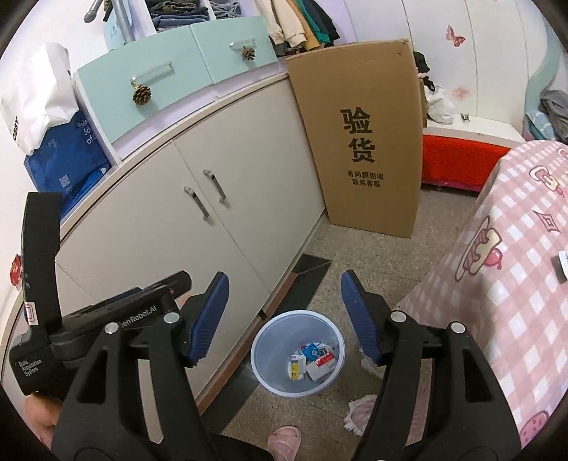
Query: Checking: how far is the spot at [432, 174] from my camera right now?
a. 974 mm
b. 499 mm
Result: a.
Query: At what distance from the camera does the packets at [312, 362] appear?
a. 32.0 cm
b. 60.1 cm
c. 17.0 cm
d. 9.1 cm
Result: b.
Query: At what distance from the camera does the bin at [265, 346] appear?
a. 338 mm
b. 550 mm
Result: b.
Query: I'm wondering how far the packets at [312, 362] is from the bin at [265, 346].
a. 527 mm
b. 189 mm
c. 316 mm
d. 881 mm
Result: b.
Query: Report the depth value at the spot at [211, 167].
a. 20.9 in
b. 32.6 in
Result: a.
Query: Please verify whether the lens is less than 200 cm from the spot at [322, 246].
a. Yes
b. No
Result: a.
